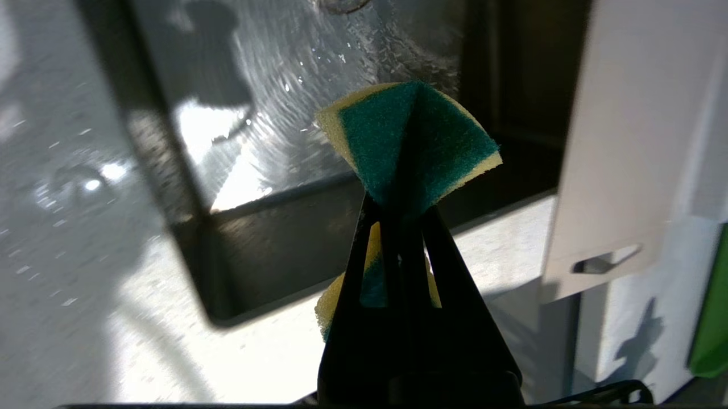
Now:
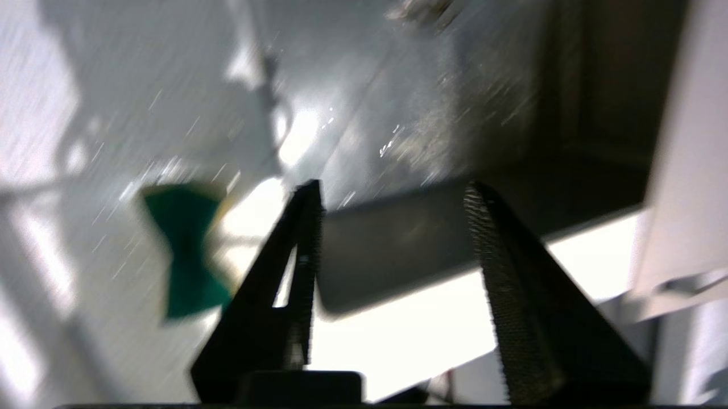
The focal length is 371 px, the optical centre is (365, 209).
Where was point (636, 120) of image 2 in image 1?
[555, 103]
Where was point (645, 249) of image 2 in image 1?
[557, 232]
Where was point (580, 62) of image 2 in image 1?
[505, 44]
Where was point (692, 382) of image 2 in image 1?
[604, 351]
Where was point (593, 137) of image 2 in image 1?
[518, 121]
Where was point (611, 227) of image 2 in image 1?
[522, 213]
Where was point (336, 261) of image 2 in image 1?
[243, 258]
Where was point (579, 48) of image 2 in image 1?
[504, 29]
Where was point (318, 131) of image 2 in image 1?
[228, 117]
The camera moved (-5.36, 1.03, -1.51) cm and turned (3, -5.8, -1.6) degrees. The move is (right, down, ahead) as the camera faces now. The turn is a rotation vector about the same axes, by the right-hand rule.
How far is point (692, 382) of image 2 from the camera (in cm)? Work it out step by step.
Match in image 1: (604, 351)
Lens distortion: small
Without the rotation = (604, 351) rotated by (-3, 5.8, 1.6) degrees = (663, 394)
Shift in x = 663 - 692 = -29 px
Pixels from centre = 663 - 365 = 298 px
Depth = (focal length * move right - pixels from centre * move ahead) / shift = (371 * (-5.36) - 298 * (-1.51)) / (-29) = (-1988.56 - (-449.98)) / (-29) = -1538.58 / (-29) = 53.1 cm
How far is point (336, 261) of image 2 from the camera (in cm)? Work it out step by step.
Match in image 1: (243, 258)
Lens distortion: small
Without the rotation = (243, 258) rotated by (-3, 5.8, 1.6) degrees = (281, 273)
Shift in x = 281 - 336 = -55 px
Pixels from centre = 281 - 365 = -84 px
Depth = (focal length * move right - pixels from centre * move ahead) / shift = (371 * (-5.36) - (-84) * (-1.51)) / (-55) = (-1988.56 - 126.84) / (-55) = -2115.4 / (-55) = 38.5 cm
